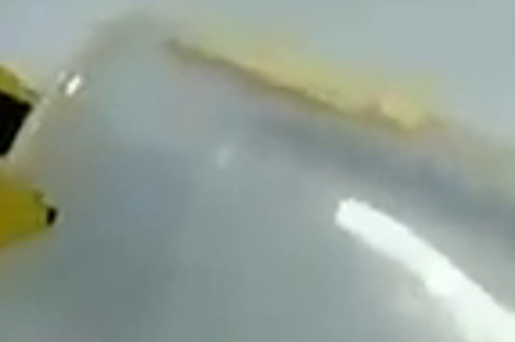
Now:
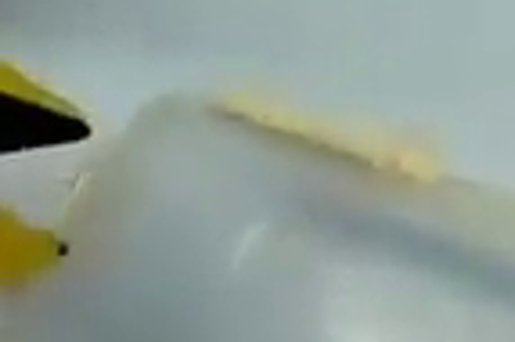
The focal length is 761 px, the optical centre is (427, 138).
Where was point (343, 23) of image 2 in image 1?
out of view
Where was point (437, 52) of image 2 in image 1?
out of view
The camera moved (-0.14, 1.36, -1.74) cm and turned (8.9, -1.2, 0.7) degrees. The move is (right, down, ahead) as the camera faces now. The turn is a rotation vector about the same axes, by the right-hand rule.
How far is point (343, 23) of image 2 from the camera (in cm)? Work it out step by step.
Match in image 1: out of view, so can't triangulate
Estimated depth ≈ 31.8 cm
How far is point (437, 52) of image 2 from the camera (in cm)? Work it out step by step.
Match in image 1: out of view, so can't triangulate
Estimated depth ≈ 28.5 cm
